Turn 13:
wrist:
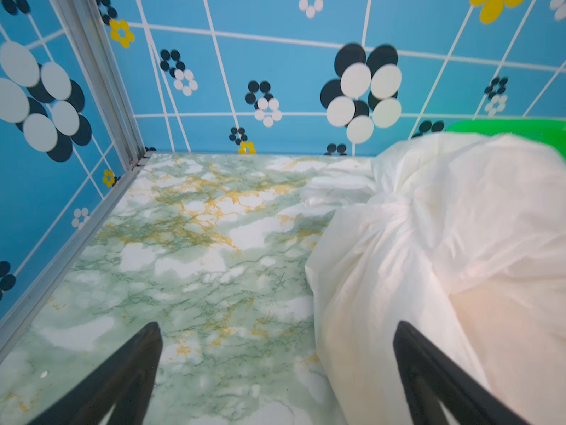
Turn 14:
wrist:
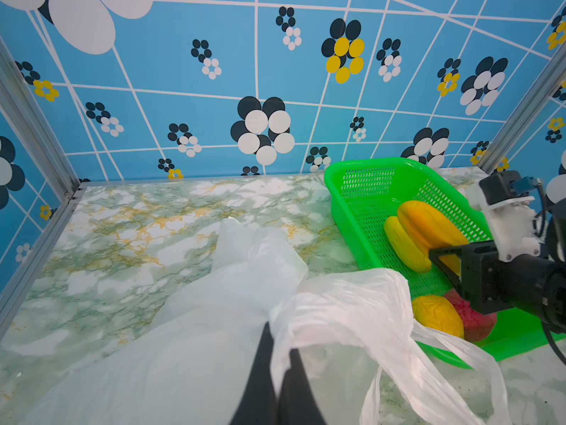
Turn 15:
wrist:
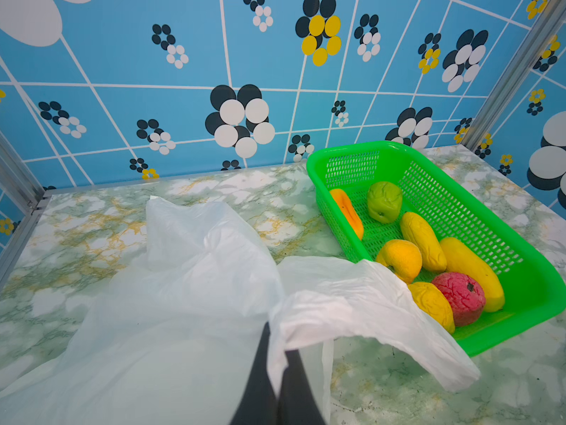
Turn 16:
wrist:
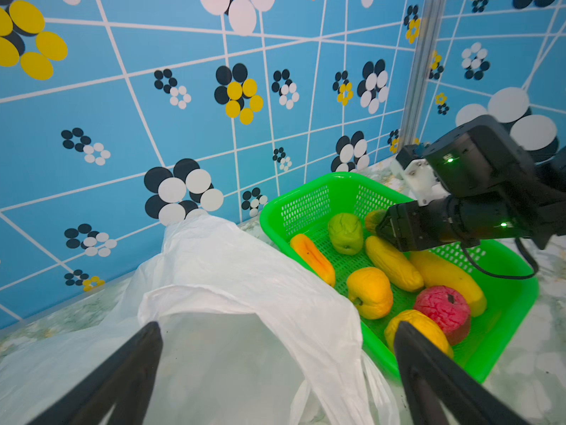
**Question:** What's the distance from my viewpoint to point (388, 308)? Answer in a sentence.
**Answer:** Judging by eye, point (388, 308) is 37.0 centimeters from the camera.

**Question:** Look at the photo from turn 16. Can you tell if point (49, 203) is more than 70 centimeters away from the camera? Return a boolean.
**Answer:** False

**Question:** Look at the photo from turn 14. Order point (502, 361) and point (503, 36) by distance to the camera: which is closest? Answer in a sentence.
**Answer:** Between point (502, 361) and point (503, 36), the one closer to the camera is point (502, 361).

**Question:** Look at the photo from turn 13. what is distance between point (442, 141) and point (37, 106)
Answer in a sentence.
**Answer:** As the crow flies, point (442, 141) to point (37, 106) is 49.0 centimeters.

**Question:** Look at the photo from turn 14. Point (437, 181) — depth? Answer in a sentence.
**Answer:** Point (437, 181) appears at a camera distance of 52.0 centimeters.

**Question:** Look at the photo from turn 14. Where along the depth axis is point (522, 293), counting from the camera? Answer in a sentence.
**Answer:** Looking through the camera, point (522, 293) is about 25.3 centimeters away.

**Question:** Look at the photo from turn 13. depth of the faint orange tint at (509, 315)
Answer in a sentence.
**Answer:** From the lens, the faint orange tint at (509, 315) is about 14.0 centimeters away.

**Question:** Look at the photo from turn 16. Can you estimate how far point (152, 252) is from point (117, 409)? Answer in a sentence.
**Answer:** From point (117, 409) to point (152, 252) it is 52.0 centimeters.

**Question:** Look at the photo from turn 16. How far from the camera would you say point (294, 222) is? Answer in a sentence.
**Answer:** The depth at point (294, 222) is 52.8 centimeters.

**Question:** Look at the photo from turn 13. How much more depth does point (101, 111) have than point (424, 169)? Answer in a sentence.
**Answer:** The depth of point (101, 111) exceeds that of point (424, 169) by 20.9 centimeters.

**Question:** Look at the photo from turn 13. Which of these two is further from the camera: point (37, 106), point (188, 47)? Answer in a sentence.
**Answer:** Between point (37, 106) and point (188, 47), the more distant from the lens is point (188, 47).

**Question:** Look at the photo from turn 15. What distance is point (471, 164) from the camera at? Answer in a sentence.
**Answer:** Looking through the camera, point (471, 164) is about 67.7 centimeters away.

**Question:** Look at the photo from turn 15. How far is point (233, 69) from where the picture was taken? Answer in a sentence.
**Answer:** The estimated depth of point (233, 69) from the camera is 46.1 centimeters.

